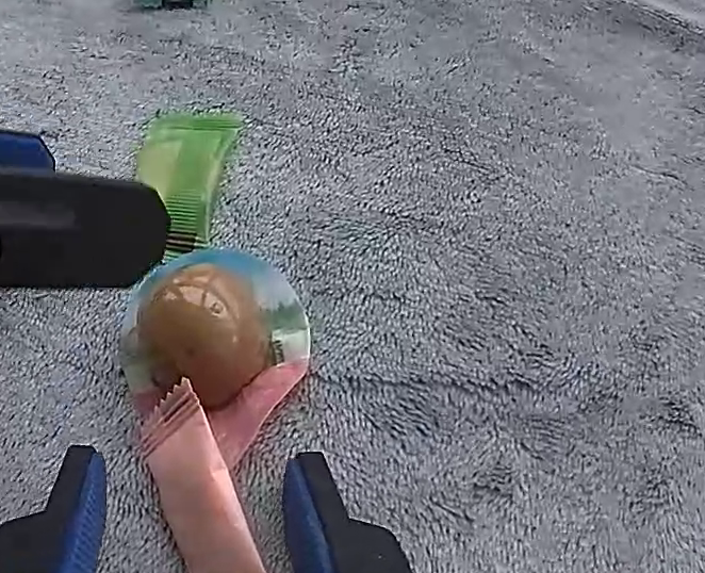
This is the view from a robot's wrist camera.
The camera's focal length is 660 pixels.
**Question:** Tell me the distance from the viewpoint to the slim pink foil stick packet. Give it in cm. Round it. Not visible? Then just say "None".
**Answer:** 11

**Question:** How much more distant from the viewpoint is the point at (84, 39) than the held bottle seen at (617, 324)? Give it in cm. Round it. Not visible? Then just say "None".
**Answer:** None

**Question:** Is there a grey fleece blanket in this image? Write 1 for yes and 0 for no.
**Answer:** 1

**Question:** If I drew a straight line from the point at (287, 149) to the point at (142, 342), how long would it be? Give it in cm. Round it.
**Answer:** 7

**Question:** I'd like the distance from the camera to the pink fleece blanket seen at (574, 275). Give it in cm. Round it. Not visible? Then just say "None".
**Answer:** None

